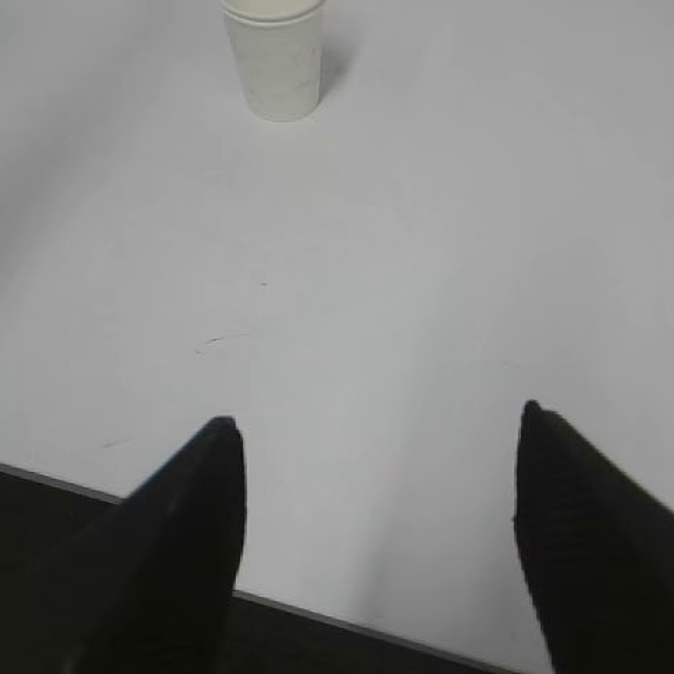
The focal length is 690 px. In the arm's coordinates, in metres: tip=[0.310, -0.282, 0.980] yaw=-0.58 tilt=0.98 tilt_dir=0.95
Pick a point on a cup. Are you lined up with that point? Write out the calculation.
Cup: at (274, 54)
Going straight down, the gripper lands at: (347, 627)
Offset right in the picture ≈ -0.050 m
Offset up in the picture ≈ 0.328 m
Picture right, in the arm's axes = (cos(yaw), sin(yaw)) = (cos(-0.58), sin(-0.58)) = (0.836, -0.548)
Picture up, in the arm's axes = (-sin(yaw), cos(yaw)) = (0.548, 0.836)
Move = offset right · picture right + offset up · picture up = -0.050 · (0.836, -0.548) + 0.328 · (0.548, 0.836) = (0.138, 0.302) m
Goal = tip + move = (0.310, -0.282) + (0.138, 0.302) = (0.448, 0.020) m
Distance to move = √(0.138² + 0.302²) = 0.332 m
Lined up (within 0.02 m)? 0.332 ≥ 0.02, so no
